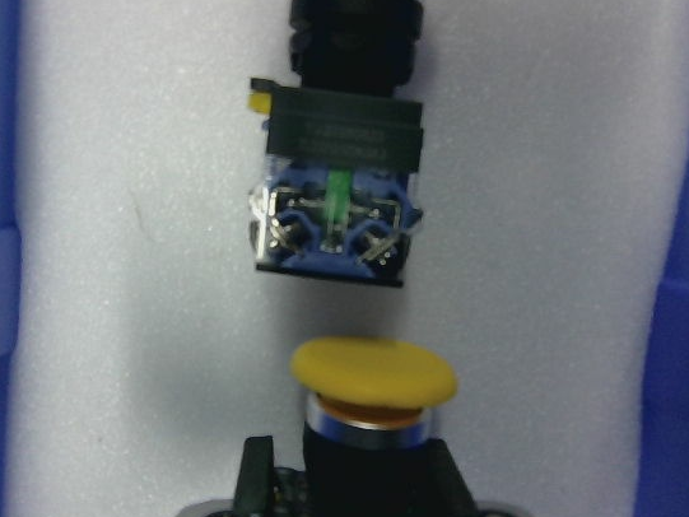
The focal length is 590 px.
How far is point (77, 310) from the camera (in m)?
0.157
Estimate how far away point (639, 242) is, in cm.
15.5
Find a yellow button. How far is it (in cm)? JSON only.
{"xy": [394, 373], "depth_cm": 13.6}
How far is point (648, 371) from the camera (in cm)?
15.7
